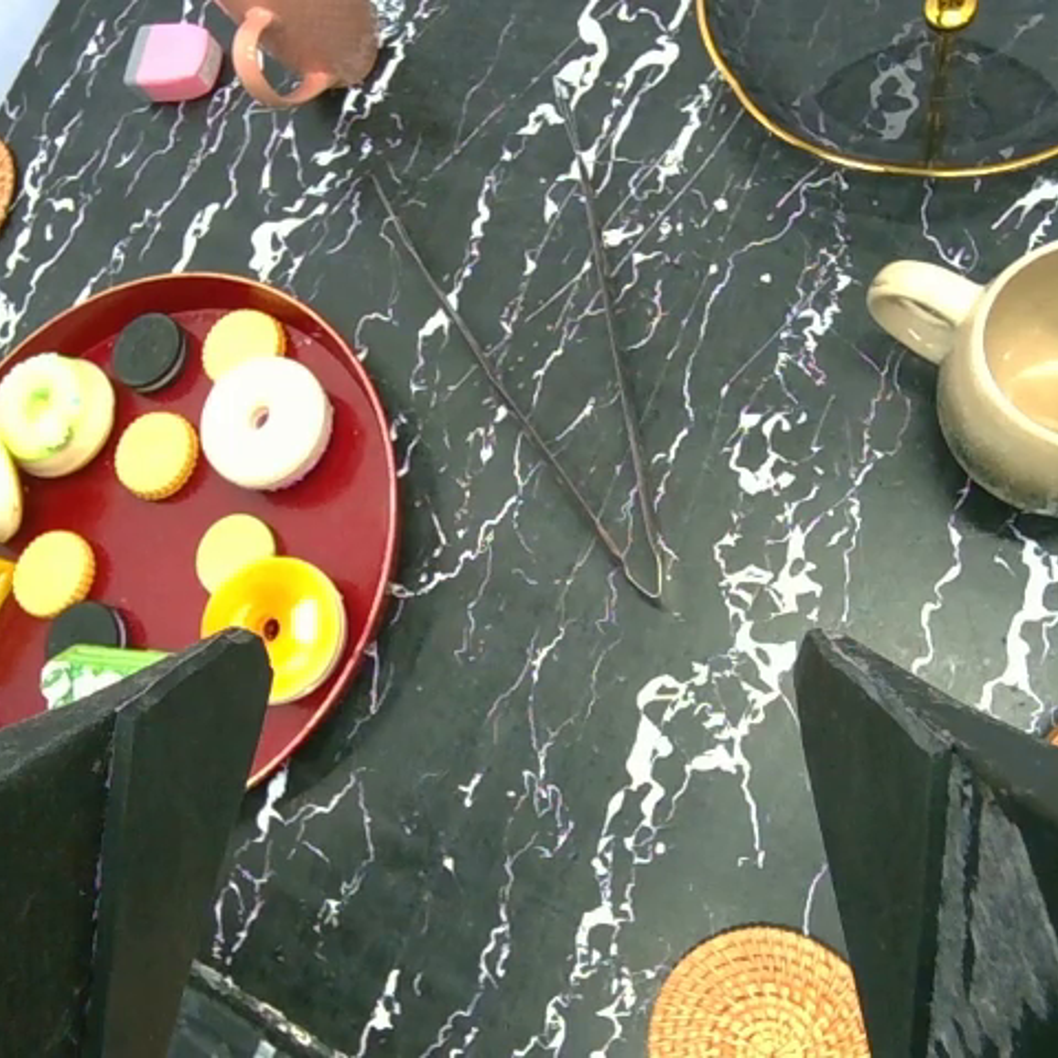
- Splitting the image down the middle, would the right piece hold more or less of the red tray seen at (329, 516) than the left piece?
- Less
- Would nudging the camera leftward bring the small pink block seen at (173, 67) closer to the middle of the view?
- Yes
